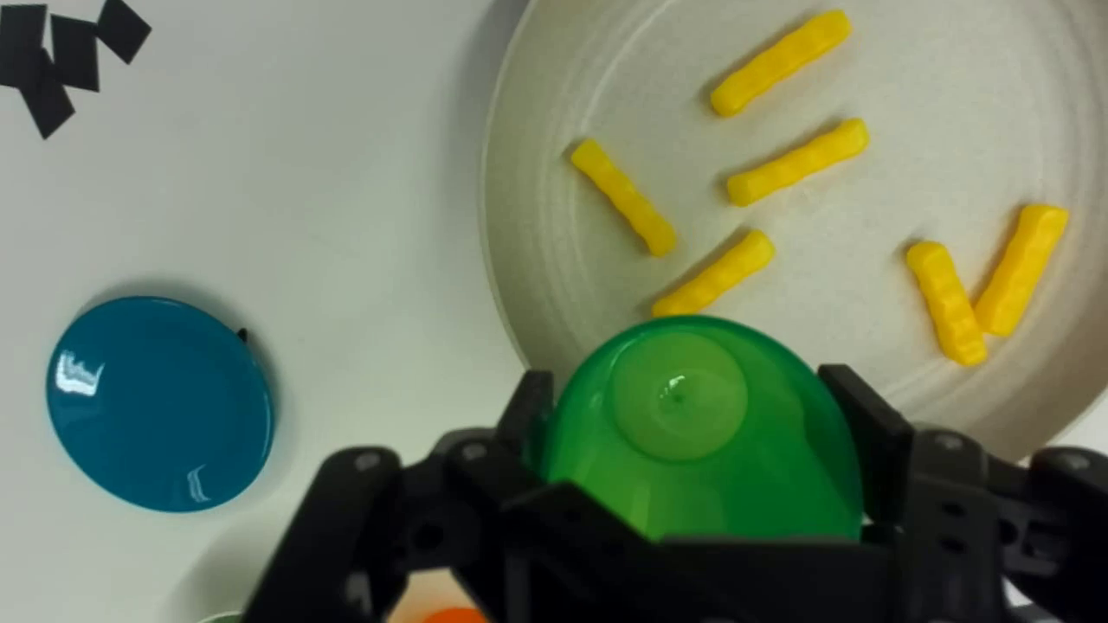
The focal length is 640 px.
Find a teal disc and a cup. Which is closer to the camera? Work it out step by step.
Teal disc: at (160, 404), depth ≈ 27.6 cm
Cup: at (679, 393), depth ≈ 14.6 cm
Comparison: 14.6 < 27.6
Answer: cup
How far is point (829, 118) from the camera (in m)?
0.240
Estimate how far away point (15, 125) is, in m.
0.259
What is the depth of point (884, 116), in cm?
24.0
